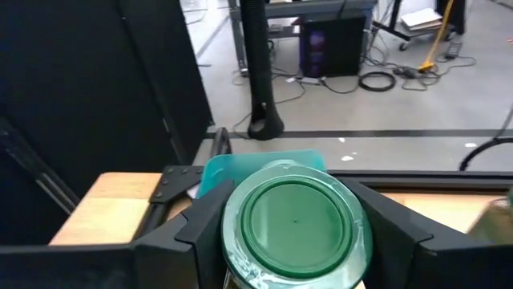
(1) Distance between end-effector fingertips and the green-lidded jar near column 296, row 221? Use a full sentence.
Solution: The distance separating the green-lidded jar near column 296, row 221 from the fingertips is 3.2 centimeters.
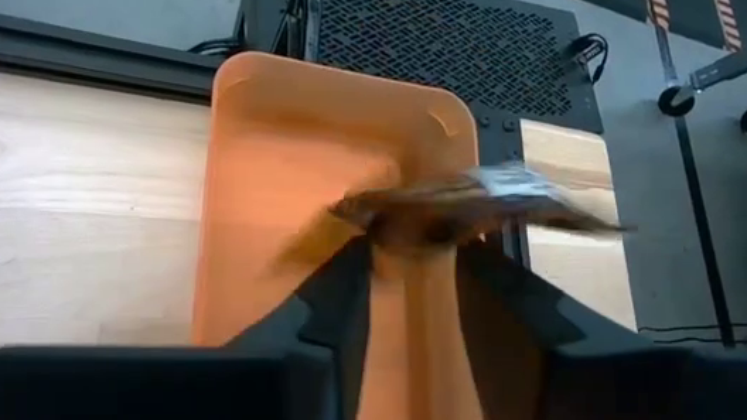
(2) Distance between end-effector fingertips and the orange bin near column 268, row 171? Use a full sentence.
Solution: The distance separating the orange bin near column 268, row 171 from the fingertips is 15.3 centimeters.
